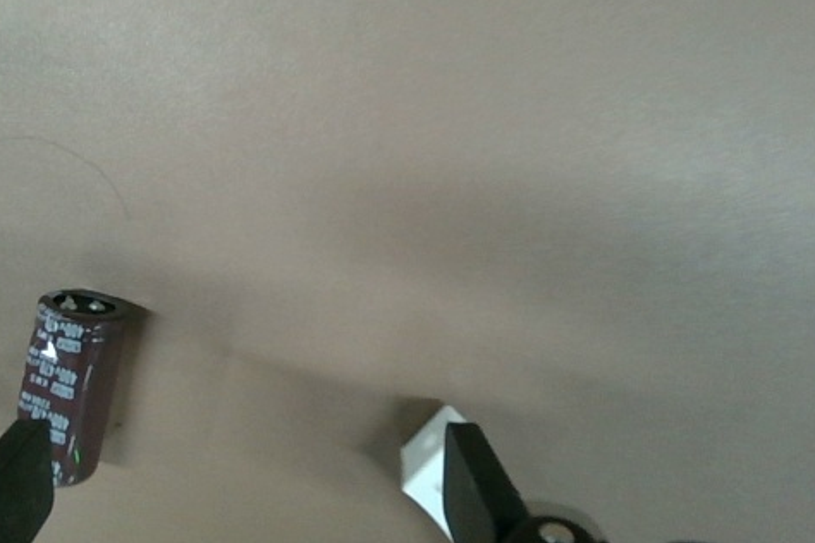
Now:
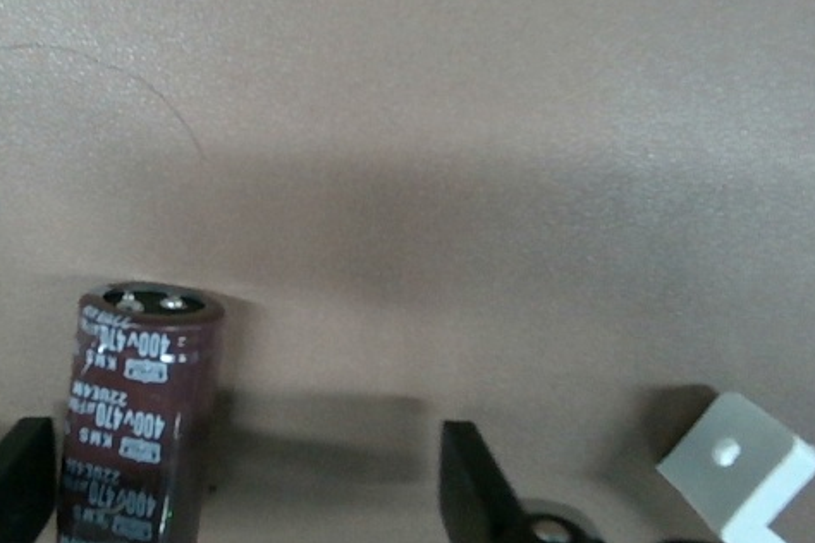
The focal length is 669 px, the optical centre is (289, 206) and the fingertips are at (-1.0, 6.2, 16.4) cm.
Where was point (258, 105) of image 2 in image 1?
[166, 190]
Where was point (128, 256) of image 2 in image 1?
[77, 273]
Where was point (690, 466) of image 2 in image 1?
[413, 448]
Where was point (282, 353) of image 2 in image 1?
[168, 344]
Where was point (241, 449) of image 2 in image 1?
[138, 401]
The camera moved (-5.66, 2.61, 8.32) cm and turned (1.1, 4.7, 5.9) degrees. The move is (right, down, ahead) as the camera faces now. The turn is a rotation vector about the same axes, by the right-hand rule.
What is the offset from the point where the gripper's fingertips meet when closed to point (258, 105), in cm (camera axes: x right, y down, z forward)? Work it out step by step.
In image 1: (166, 190)
Lens distortion: small
Corrected for the turn = (166, 190) rotated by (-1.1, -4.7, -5.9) degrees = (108, 218)
Shift in x = 108 - 258 = -150 px
Pixels from centre = 108 - 289 = -181 px
Depth = (focal length * move right - pixels from centre * move ahead) / shift = (669 * (-5.66) - (-181) * 8.32) / (-150) = (-3786.54 - (-1505.92)) / (-150) = -2280.62 / (-150) = 15.2 cm
Right of the camera = (x - centre x) * depth / focal length = (258 - 289) * 15.2 / 669 = -0.7 cm
Down from the camera = (y - centre y) * depth / focal length = (105 - 206) * 15.2 / 669 = -2.3 cm
Offset = (right, down, depth) - fingertips = (-0.7, -2.3, 15.2) - (-1.0, 6.2, 16.4) = (0.3, -8.5, -1.2) cm
If I closed now, would that point be between the fingertips? no
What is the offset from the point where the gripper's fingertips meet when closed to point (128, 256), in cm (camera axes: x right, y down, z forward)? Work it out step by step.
In image 1: (77, 273)
Lens distortion: small
Corrected for the turn = (77, 273) rotated by (-1.1, -4.7, -5.9) degrees = (23, 313)
Shift in x = 23 - 128 = -105 px
Pixels from centre = 23 - 289 = -266 px
Depth = (focal length * move right - pixels from centre * move ahead) / shift = (669 * (-5.66) - (-266) * 8.32) / (-105) = (-3786.54 - (-2213.12)) / (-105) = -1573.42 / (-105) = 15.0 cm
Right of the camera = (x - centre x) * depth / focal length = (128 - 289) * 15.0 / 669 = -3.6 cm
Down from the camera = (y - centre y) * depth / focal length = (256 - 206) * 15.0 / 669 = 1.1 cm
Offset = (right, down, depth) - fingertips = (-3.6, 1.1, 15.0) - (-1.0, 6.2, 16.4) = (-2.6, -5.1, -1.4) cm
If I closed now, would that point be between the fingertips? no
